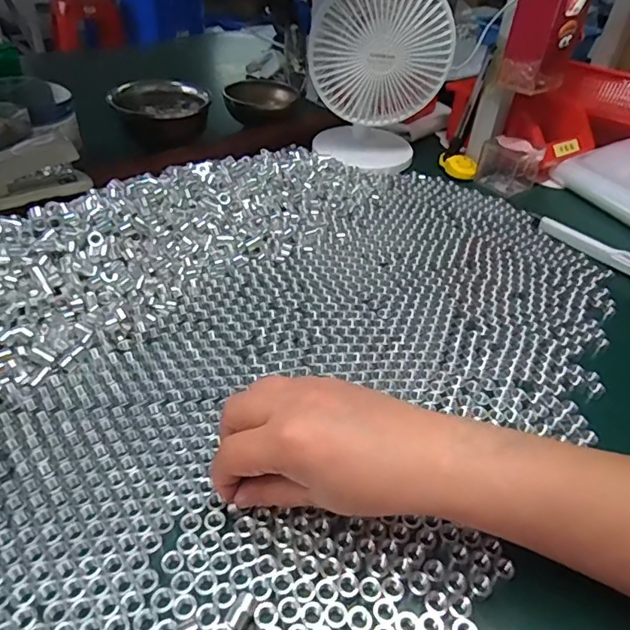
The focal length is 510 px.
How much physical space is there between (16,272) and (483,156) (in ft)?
1.791

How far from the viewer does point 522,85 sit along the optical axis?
576 mm

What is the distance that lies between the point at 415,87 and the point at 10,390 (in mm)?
531

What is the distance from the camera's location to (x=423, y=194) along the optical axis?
2.024ft

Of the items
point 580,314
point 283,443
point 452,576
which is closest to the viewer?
point 283,443

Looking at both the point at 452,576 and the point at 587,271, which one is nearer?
the point at 452,576

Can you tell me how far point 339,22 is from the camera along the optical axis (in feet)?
1.875

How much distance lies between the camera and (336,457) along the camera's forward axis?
25.2 cm

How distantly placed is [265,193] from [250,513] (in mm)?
360

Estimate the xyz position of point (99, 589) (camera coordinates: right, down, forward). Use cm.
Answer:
(-11.2, 14.2, 26.6)

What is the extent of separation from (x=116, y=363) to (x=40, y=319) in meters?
0.070

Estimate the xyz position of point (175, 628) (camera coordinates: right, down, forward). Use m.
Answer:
(-0.069, 0.154, 0.253)

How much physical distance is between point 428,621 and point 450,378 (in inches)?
6.85

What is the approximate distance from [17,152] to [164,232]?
168 millimetres

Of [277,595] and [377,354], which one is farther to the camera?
[377,354]

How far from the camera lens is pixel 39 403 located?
352mm

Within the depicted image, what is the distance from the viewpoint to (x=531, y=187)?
2.189ft

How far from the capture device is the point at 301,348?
40.7cm

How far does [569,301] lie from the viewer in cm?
46.9

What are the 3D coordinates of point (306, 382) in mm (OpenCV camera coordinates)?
(-5, 37, 284)

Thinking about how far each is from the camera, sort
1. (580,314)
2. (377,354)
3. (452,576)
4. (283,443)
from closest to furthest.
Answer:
(283,443), (452,576), (377,354), (580,314)

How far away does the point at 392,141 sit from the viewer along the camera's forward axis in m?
0.710

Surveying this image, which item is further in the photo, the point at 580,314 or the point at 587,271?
the point at 587,271
